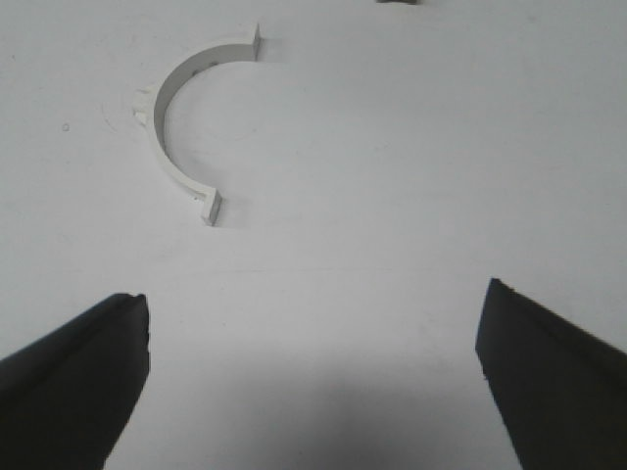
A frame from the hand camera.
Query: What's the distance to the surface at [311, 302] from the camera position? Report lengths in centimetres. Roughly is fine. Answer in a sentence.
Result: The scene depth at the surface at [311, 302] is 31 centimeters.
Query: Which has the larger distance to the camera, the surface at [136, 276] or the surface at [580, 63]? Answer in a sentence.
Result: Of the surface at [136, 276] and the surface at [580, 63], the one farther from the camera is the surface at [580, 63].
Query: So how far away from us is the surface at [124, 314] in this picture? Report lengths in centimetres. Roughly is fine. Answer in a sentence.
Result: The camera sees the surface at [124, 314] at a depth of 10 centimeters.
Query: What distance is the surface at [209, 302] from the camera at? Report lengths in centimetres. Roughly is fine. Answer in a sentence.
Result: As far as I can tell, the surface at [209, 302] is 31 centimeters from the camera.
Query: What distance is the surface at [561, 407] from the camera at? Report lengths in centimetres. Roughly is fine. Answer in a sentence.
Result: The surface at [561, 407] appears at a camera distance of 8 centimeters.
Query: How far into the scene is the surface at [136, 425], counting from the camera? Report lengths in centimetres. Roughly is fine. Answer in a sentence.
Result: The distance from the camera to the surface at [136, 425] comes out to 29 centimeters.
